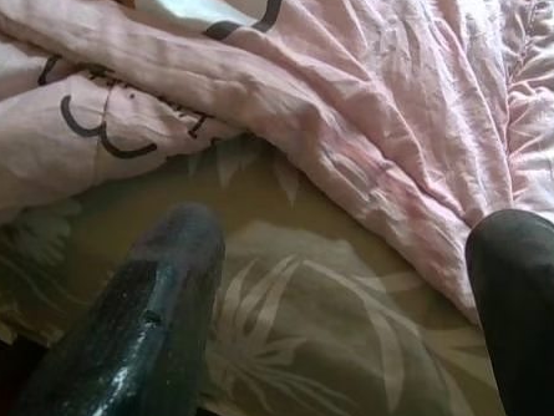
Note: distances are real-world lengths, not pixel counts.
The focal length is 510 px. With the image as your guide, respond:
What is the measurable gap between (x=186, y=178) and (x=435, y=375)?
189 mm

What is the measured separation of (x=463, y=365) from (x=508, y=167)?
0.430 feet

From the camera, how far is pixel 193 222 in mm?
92

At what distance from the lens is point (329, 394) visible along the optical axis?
1.021ft

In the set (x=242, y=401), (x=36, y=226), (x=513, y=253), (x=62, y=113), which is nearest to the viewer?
(x=513, y=253)

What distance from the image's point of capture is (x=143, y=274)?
0.07m

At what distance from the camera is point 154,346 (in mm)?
61

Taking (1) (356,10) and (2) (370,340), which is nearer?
(2) (370,340)

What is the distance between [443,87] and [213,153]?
15.9cm

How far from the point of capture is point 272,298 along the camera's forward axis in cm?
29.9

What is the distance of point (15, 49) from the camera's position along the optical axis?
296mm

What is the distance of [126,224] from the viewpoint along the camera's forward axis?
0.31m

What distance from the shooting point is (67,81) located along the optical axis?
29.2cm

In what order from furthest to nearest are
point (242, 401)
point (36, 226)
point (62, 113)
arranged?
1. point (242, 401)
2. point (36, 226)
3. point (62, 113)

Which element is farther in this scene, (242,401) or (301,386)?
(242,401)

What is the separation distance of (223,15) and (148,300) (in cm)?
28.4

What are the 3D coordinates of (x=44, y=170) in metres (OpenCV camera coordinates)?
(-0.127, -0.021, 0.281)

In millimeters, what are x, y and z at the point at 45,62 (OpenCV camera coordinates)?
(-133, -83, 296)

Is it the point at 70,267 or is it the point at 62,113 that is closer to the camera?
the point at 62,113

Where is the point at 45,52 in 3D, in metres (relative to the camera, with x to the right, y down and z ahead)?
(-0.134, -0.090, 0.298)

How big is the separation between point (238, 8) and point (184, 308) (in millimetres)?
293

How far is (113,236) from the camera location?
31.2 centimetres

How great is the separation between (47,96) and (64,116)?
16mm
